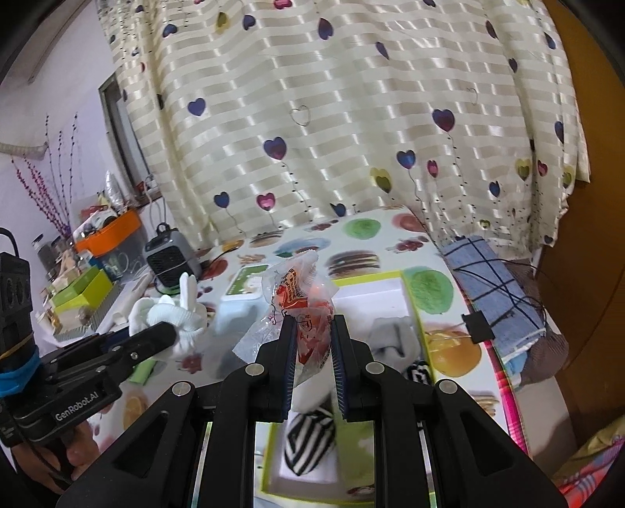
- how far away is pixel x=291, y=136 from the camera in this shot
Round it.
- 54 cm.
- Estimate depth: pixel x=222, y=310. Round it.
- 30 cm.
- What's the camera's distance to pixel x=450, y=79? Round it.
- 39 cm.
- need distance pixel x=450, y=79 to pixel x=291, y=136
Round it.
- 45 cm.
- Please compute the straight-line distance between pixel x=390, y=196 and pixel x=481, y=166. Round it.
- 29 cm.
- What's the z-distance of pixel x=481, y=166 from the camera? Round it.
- 50 cm.
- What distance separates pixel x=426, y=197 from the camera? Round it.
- 55 cm.
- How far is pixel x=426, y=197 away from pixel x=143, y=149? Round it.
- 79 cm.
